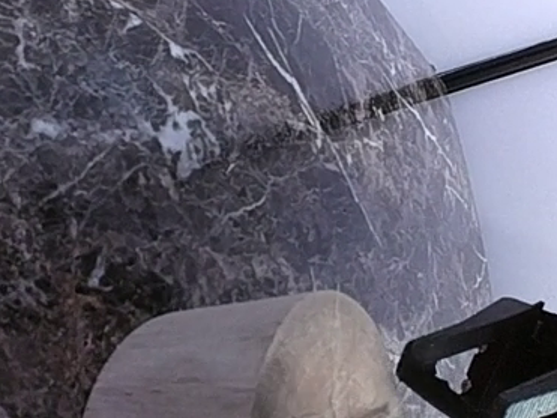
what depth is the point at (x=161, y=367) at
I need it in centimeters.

10.8 centimeters

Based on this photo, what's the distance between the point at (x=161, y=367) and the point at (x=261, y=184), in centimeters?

11.7 centimeters

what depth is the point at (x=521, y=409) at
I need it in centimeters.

14.2 centimeters

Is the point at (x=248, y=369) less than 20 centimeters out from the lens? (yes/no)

yes

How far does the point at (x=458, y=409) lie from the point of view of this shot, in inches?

7.8 inches

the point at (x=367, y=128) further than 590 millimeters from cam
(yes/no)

no

